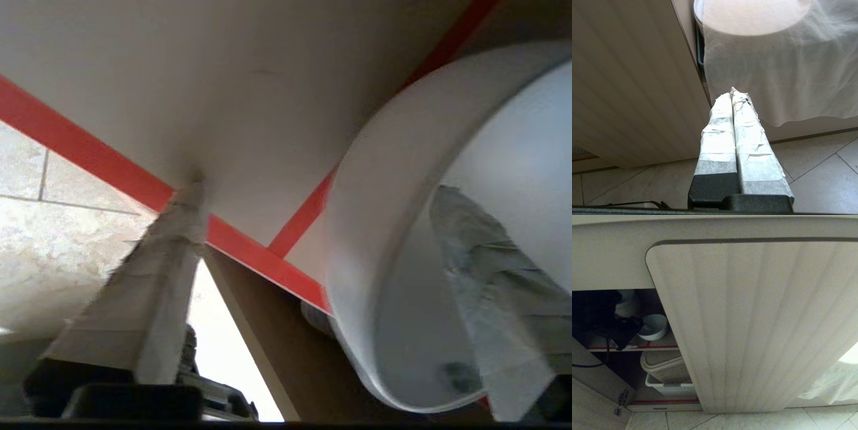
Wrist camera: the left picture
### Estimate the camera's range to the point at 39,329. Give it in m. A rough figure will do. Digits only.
0.65

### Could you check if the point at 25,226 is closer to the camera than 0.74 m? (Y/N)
Y.

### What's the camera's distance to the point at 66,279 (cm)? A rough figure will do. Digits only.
64

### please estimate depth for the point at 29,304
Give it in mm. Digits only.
627

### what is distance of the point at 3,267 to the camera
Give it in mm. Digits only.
586

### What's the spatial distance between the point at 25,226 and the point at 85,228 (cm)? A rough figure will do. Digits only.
8

